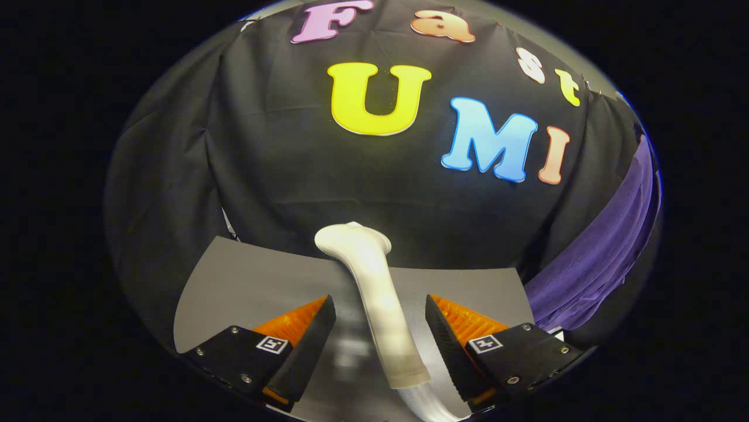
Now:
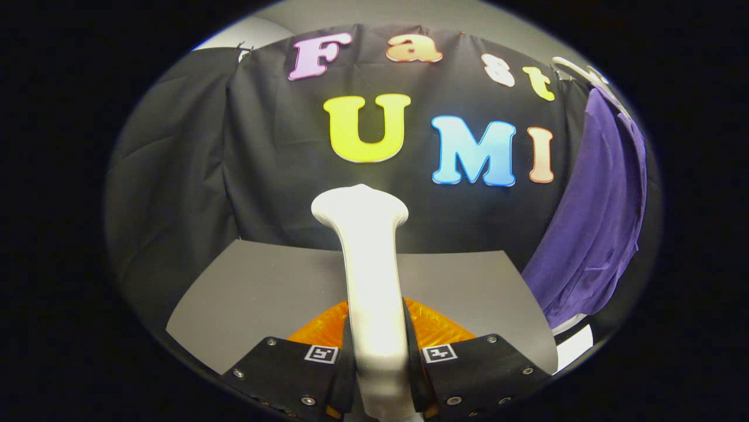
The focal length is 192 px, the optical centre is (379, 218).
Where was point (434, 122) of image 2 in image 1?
[453, 102]
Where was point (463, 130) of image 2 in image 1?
[483, 117]
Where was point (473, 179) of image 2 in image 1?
[483, 169]
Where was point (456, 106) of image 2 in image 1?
[480, 91]
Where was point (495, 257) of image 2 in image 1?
[502, 273]
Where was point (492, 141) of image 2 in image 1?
[511, 133]
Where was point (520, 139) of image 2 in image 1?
[539, 137]
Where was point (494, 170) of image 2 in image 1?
[506, 163]
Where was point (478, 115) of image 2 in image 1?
[502, 104]
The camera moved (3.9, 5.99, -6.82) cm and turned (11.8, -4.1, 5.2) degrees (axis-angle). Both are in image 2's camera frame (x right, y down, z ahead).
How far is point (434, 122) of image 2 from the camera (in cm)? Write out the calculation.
Match in image 1: (453, 102)
Lens distortion: too large to triangulate
Depth by eye: about 60.1 cm
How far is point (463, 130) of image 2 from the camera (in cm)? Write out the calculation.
Match in image 1: (483, 117)
Lens distortion: too large to triangulate
Depth by eye: about 60.3 cm
